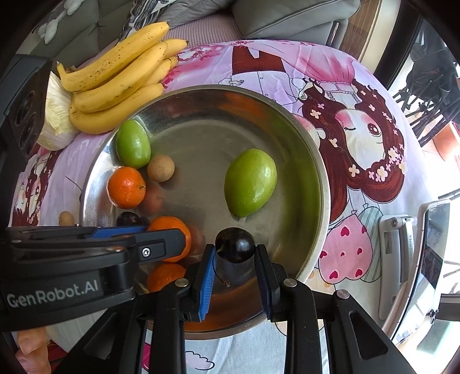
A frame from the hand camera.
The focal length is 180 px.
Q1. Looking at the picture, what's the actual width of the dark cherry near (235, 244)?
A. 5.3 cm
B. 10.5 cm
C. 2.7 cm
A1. C.

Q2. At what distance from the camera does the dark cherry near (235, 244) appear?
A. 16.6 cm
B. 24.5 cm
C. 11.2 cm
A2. C.

